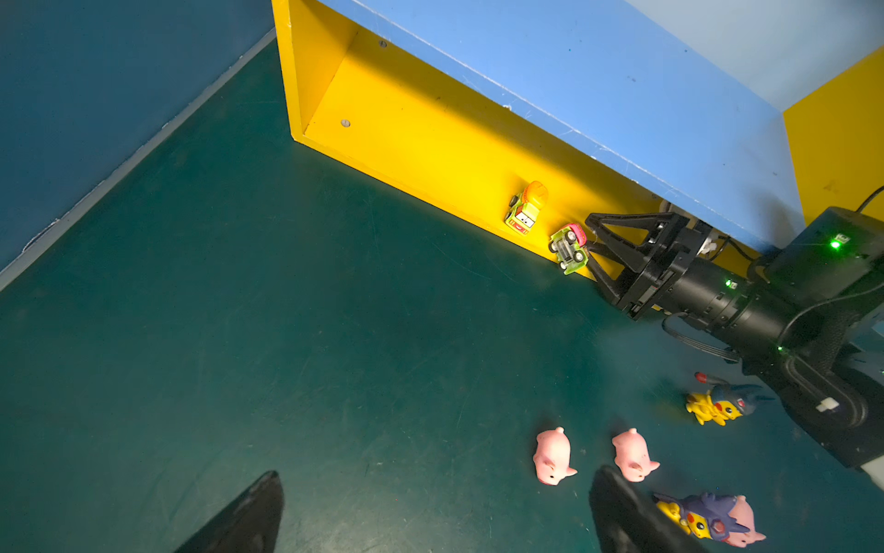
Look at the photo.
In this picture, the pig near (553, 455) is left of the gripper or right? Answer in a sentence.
The side of the gripper that the pig near (553, 455) is on is the right.
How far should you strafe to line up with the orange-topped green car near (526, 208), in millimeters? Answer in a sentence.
Measured sideways from the fingers, the position of the orange-topped green car near (526, 208) is 96 millimeters to the right.
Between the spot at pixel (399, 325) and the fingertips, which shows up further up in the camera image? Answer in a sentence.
In the camera image, the spot at pixel (399, 325) appears further up.
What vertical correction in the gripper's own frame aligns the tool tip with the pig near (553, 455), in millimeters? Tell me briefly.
It's 160 millimeters down.
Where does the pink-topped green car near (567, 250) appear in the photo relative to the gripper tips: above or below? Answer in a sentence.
In the photo, the pink-topped green car near (567, 250) is above the gripper tips.
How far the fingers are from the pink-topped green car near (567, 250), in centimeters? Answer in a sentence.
The distance from the fingertips to the pink-topped green car near (567, 250) is 31.1 centimeters.
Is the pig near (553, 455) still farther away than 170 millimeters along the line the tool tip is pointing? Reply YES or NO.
NO
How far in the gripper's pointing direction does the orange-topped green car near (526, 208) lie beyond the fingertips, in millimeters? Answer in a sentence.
Along where the gripper points, the separation between its tips and the orange-topped green car near (526, 208) is 273 millimeters.
